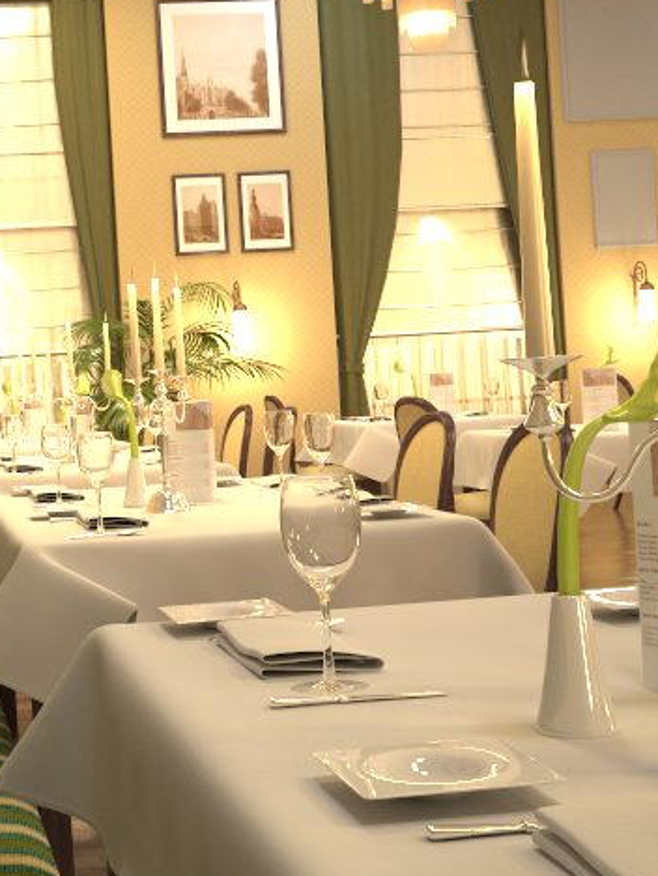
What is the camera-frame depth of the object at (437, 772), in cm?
132.7
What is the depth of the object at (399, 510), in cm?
374.7
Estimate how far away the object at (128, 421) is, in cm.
451.5
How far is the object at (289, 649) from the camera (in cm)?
199.6
